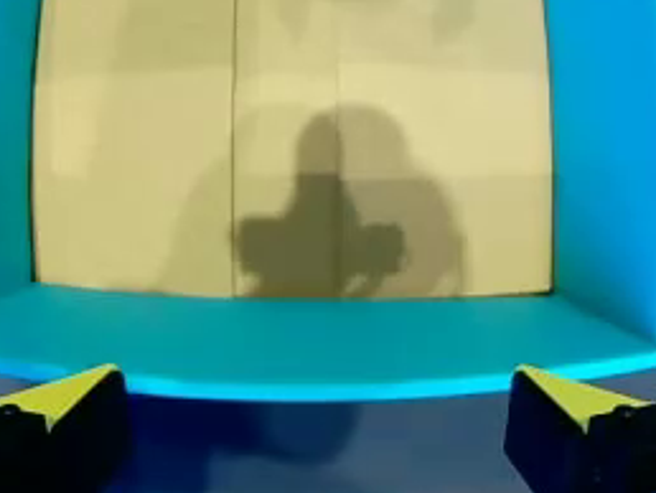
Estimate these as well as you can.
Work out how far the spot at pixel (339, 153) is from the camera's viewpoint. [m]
0.334 m
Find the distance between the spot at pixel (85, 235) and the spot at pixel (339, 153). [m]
0.178 m
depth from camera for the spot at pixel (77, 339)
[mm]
245 mm
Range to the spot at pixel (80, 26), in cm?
31.7 cm
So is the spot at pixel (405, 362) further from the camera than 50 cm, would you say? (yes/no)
No
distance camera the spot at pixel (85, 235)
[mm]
336 mm
